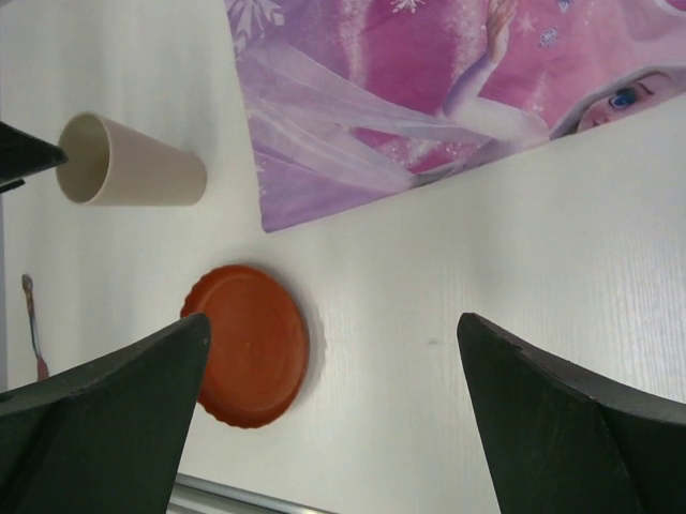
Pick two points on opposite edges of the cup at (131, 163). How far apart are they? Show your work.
Physical size ≈ 7.3 cm
Edges: (128, 206), (135, 131)
Size in pixels = √((135 − 128)² + (206 − 131)²) = 75 px
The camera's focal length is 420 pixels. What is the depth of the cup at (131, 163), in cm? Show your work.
Depth = focal length × physical size ÷ size in pixels = 420 × 7.3 ÷ 75 = 40.9 cm
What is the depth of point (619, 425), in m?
0.065
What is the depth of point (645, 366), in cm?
29.6
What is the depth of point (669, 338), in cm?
29.0
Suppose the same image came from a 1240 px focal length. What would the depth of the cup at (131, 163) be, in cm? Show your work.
Depth = focal length × physical size ÷ size in pixels = 1240 × 7.3 ÷ 75 = 120.7 cm
